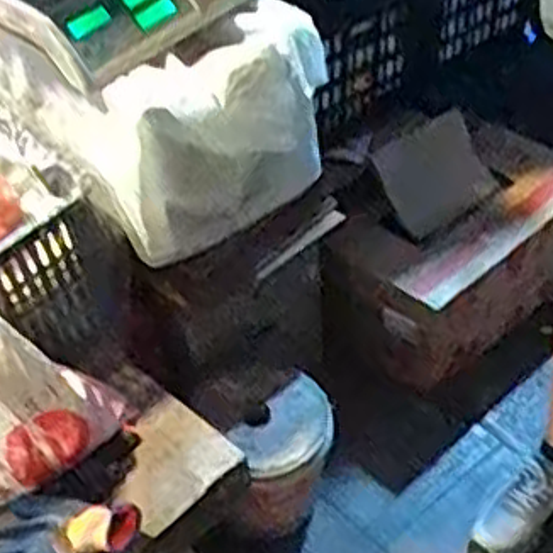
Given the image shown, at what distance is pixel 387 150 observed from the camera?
1.913 m

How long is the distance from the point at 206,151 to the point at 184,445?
0.399m

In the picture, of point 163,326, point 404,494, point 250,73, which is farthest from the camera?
point 404,494

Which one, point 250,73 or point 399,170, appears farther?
point 399,170

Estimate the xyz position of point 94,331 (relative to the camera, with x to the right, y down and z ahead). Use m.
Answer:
(-0.272, 0.082, 1.515)

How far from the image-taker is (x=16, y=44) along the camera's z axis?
141.4 cm

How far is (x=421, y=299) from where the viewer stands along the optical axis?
5.782ft

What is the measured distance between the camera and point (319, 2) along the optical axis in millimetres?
1670

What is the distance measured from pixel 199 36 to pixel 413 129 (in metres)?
0.649

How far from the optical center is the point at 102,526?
4.139ft

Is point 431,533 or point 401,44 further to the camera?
point 401,44

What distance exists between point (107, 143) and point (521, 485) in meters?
0.850

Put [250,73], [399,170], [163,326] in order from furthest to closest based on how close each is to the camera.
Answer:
[399,170]
[163,326]
[250,73]

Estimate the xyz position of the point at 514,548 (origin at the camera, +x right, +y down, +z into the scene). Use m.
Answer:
(0.375, 0.429, 1.607)

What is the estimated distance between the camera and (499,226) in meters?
1.812

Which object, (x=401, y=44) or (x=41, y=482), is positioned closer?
(x=41, y=482)

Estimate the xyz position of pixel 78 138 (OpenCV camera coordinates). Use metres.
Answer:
(-0.271, -0.189, 1.397)

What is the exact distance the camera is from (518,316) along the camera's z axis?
188.6cm

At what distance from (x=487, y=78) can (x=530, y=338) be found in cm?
56.3

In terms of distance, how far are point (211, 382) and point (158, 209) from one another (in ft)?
1.258

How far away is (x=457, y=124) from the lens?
1.948 m

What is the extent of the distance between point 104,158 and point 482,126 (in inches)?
41.49

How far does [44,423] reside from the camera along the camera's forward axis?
4.250ft
